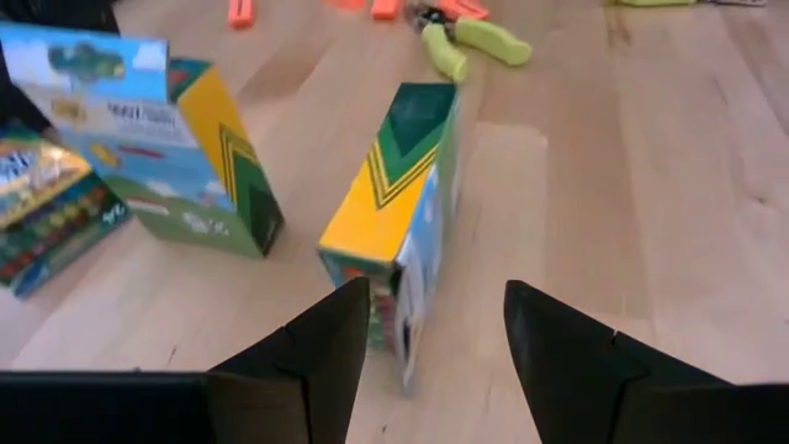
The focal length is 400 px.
lateral correction for the yellow-green tool handle at (481, 35) ... Right by 0.057 m.
jaws-to-green-and-yellow cardboard crayon box at (138, 105) translation ... Left by 0.103 m, then up by 0.048 m, then forward by 0.051 m.
depth of the yellow-green tool handle at (481, 35) ... 0.326 m.
required vertical end effector shift to the yellow-green tool handle at (481, 35), wrist frame ... Up by 0.091 m.
